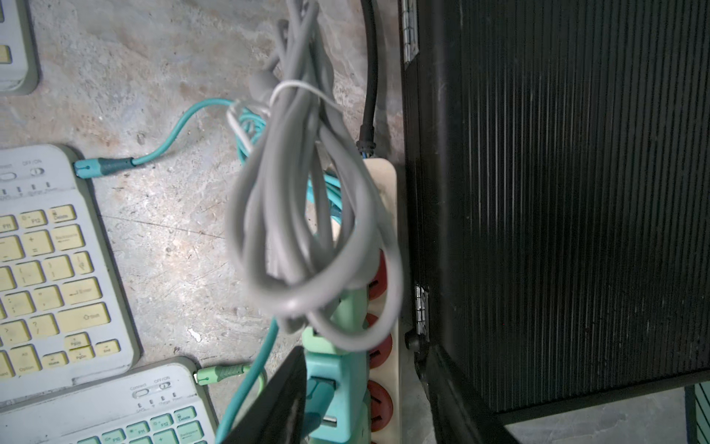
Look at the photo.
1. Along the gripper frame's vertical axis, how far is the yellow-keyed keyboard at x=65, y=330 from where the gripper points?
For the arm to point straight at the yellow-keyed keyboard at x=65, y=330, its up/down shift in gripper coordinates is 51 mm down.
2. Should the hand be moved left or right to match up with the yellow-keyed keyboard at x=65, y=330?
To grasp the yellow-keyed keyboard at x=65, y=330, the jaws have to slide left.
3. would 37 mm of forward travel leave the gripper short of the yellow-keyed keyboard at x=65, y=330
yes
